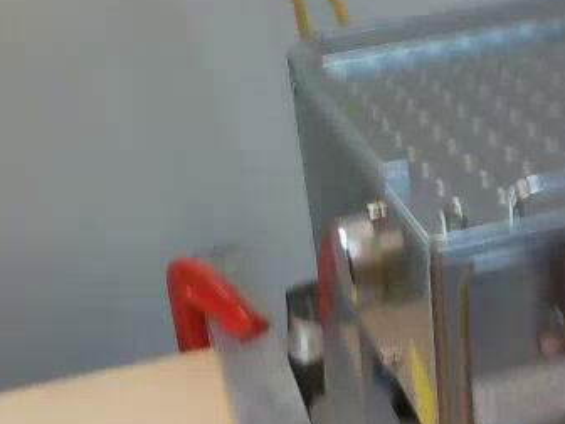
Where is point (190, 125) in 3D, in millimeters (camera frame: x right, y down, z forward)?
(-87, -82, 972)

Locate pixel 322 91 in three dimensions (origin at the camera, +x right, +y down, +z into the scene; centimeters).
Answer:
(1.9, -5.8, 49.3)

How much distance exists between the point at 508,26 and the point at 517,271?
21.6 centimetres

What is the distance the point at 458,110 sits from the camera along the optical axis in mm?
455

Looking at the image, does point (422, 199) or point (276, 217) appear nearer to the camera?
point (422, 199)

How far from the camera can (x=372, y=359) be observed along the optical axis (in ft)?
1.696

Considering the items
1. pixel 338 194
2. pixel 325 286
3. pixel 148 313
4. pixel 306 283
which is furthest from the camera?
pixel 148 313

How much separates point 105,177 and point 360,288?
0.572 metres

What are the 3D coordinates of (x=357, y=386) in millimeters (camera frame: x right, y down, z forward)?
(40, 94, 545)

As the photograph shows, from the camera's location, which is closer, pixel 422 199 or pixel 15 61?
pixel 422 199

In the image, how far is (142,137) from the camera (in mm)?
963

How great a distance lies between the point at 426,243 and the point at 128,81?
24.89 inches

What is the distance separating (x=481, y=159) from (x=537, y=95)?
72 mm

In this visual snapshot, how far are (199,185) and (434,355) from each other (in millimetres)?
640

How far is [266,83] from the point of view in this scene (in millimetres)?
980

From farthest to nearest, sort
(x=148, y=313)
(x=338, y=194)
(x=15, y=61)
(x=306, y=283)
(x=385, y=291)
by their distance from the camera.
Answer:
1. (x=148, y=313)
2. (x=15, y=61)
3. (x=306, y=283)
4. (x=338, y=194)
5. (x=385, y=291)

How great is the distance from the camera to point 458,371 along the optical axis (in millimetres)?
374

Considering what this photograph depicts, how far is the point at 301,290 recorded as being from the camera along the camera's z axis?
0.761m

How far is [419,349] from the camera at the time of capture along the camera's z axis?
1.280 feet

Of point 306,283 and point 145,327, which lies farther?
point 145,327

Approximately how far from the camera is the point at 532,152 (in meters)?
0.406

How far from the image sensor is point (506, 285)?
36.0cm

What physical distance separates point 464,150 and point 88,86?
1.908 ft
